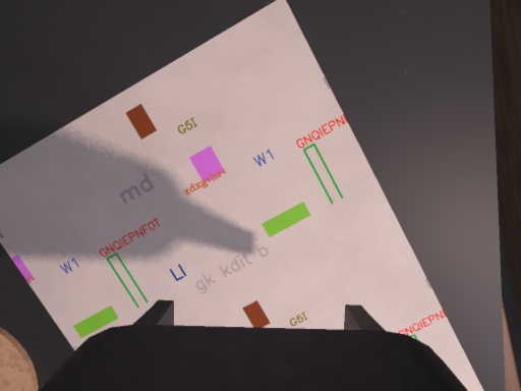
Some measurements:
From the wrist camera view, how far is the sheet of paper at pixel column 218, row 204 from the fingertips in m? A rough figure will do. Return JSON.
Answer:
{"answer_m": 0.07}
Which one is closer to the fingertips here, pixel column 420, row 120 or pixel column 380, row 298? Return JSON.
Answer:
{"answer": "pixel column 380, row 298"}
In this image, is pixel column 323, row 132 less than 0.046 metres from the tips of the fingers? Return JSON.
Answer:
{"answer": false}
